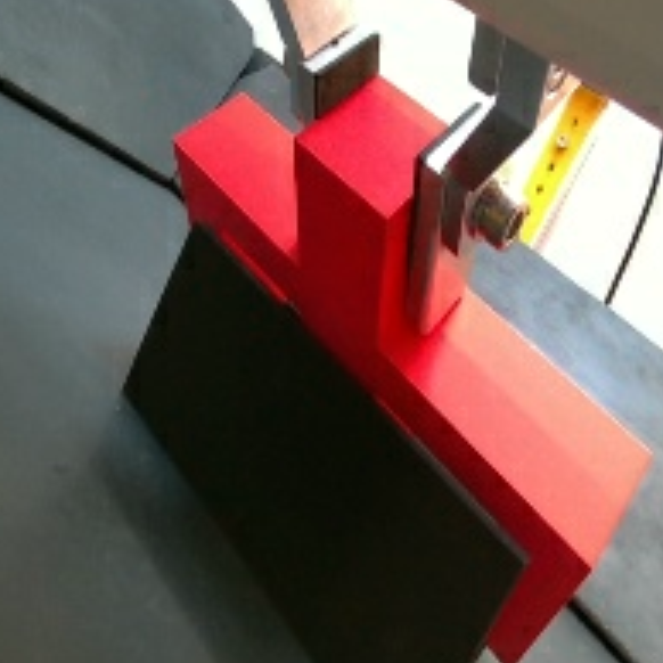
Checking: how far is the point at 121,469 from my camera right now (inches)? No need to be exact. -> 6 inches
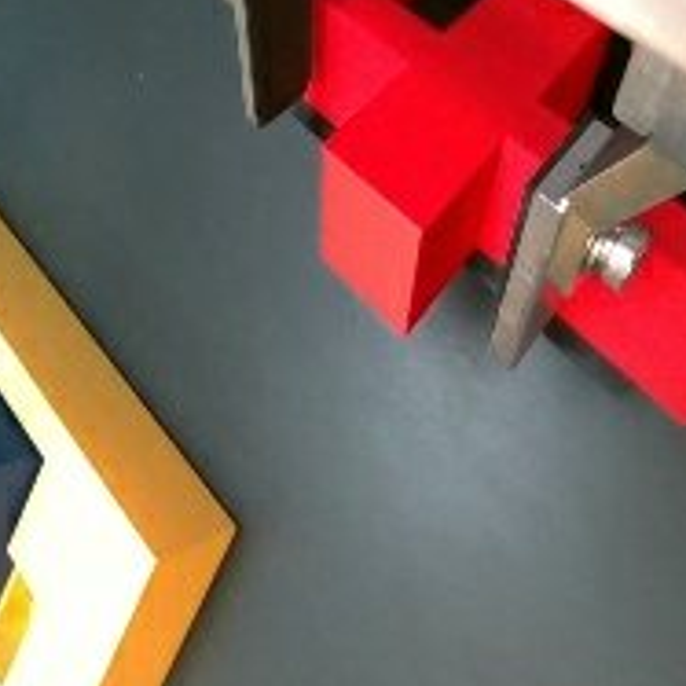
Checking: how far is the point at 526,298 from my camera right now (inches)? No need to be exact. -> 5 inches
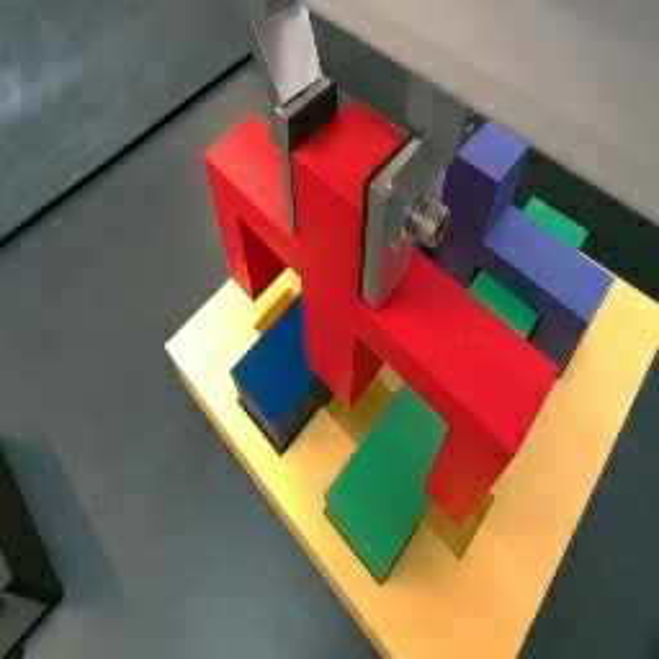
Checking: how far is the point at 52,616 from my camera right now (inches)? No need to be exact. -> 10 inches
